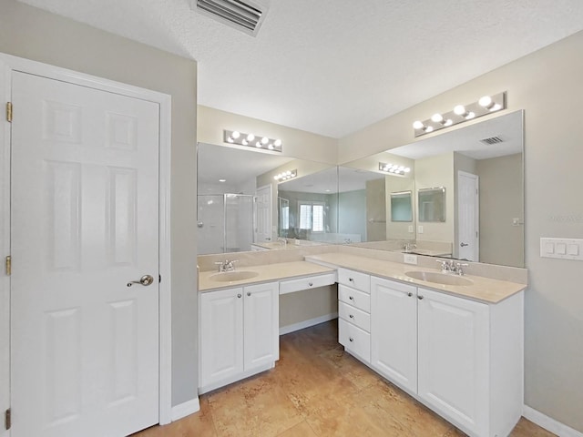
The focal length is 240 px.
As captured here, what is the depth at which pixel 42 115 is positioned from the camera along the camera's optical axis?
4.21 ft

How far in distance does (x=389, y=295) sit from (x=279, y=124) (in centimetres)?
213

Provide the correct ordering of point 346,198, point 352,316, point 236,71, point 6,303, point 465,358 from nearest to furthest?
point 6,303
point 465,358
point 236,71
point 352,316
point 346,198

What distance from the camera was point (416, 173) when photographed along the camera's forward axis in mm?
2402

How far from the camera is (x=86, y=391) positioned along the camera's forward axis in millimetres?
1381

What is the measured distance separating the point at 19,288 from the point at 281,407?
1.72m

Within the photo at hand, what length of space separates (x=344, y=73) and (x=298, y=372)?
251cm

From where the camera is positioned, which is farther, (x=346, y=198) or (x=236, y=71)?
(x=346, y=198)

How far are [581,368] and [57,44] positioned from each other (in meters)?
3.52

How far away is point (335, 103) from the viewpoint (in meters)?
2.32

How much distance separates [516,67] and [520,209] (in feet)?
3.28

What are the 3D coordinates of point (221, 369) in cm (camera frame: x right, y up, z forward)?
(-52, -113, 180)

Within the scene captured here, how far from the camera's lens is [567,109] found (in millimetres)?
1482

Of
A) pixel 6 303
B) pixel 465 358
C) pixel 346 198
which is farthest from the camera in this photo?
pixel 346 198

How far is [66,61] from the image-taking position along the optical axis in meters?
1.33

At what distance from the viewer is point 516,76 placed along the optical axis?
1683mm

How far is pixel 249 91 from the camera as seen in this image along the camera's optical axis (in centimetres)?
209

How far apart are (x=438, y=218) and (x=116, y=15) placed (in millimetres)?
2752

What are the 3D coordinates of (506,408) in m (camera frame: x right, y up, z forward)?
(1.31, -1.15, 1.46)

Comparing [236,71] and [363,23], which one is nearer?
[363,23]

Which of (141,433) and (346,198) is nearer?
(141,433)

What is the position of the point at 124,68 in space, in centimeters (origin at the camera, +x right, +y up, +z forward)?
(-103, 92, 148)

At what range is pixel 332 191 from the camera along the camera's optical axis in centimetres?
325
